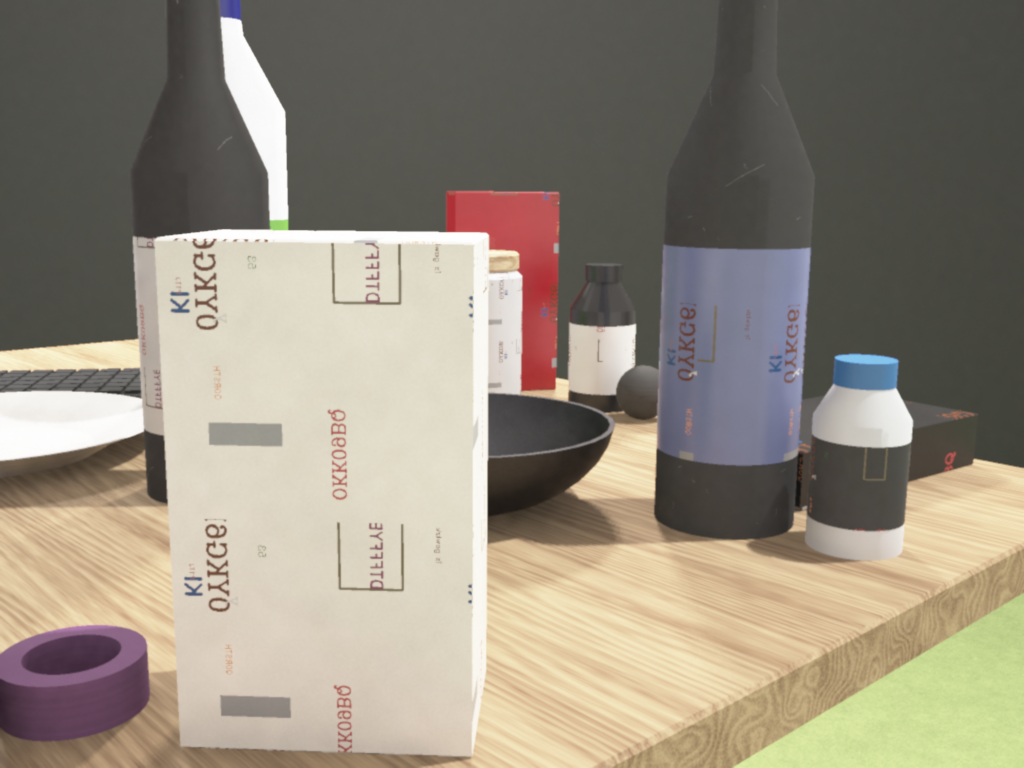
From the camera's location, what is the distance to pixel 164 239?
30.7cm

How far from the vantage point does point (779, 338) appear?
0.529 metres

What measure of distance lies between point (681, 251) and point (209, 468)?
29.5cm

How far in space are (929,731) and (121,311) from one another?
7.434 ft

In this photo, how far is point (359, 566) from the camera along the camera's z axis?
1.057 feet

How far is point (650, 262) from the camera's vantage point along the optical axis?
3.314m

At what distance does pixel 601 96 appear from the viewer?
10.415 feet

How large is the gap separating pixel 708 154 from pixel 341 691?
32.2cm

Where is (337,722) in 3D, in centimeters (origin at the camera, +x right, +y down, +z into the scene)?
(-5.5, 10.7, 33.2)

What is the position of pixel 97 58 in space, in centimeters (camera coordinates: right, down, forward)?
(-110.1, -86.5, 278.0)

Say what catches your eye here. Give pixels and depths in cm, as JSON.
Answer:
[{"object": "bottle", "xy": [600, 338], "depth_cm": 84.3}]

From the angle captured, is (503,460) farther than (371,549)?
Yes

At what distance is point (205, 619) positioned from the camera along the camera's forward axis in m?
0.328

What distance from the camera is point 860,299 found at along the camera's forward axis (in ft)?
11.635

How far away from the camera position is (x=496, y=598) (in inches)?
18.23

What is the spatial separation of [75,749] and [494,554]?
8.97 inches

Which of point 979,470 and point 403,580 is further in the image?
point 979,470
